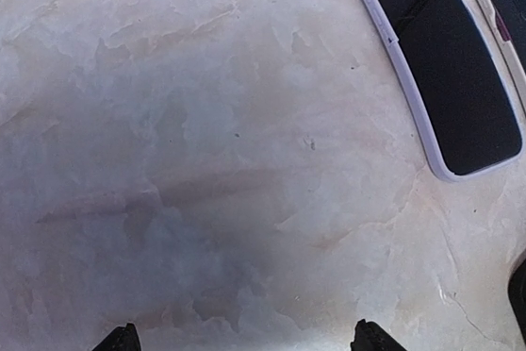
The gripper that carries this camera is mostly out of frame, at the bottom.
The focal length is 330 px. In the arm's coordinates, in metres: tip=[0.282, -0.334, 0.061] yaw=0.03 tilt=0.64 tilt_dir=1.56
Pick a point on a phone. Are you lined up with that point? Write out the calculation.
Phone: at (461, 107)
Where the gripper would land if lowered straight down: (241, 309)
Error right in the image ~ 0.124 m
Error up in the image ~ 0.097 m
Image right, in the arm's axes = (cos(yaw), sin(yaw)) = (cos(0.03), sin(0.03)) = (1.000, 0.030)
Image up, in the arm's axes = (-sin(yaw), cos(yaw)) = (-0.030, 1.000)
Move = error right * image right + error up * image up = 0.124 * (1.000, 0.030) + 0.097 * (-0.030, 1.000) = (0.121, 0.101) m
New position = tip + move = (0.282, -0.334) + (0.121, 0.101) = (0.403, -0.233) m
Distance to move = sqrt(0.121**2 + 0.101**2) = 0.158 m
Lined up (within 0.02 m)? 0.158 >= 0.02, so no
